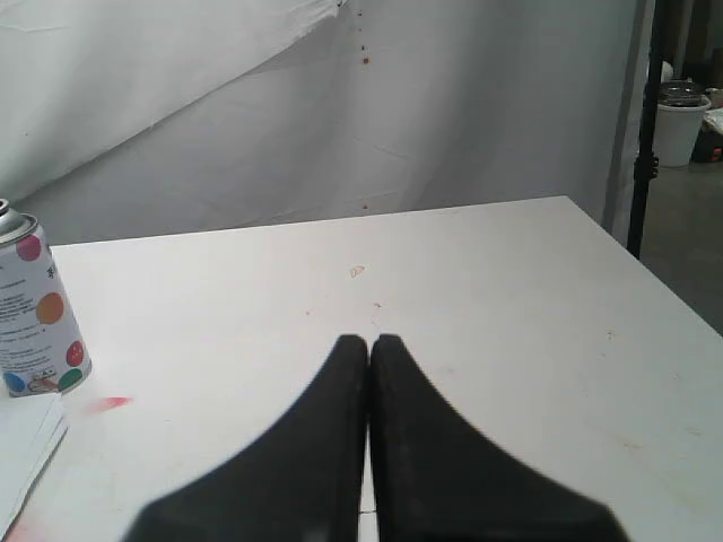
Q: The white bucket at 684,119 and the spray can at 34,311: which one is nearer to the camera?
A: The spray can
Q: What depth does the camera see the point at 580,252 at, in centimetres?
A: 57.0 cm
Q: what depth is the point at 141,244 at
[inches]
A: 25.9 in
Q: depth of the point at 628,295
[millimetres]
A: 496 mm
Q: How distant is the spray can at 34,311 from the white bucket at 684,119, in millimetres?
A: 2424 mm
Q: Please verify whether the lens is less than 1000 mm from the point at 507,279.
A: Yes
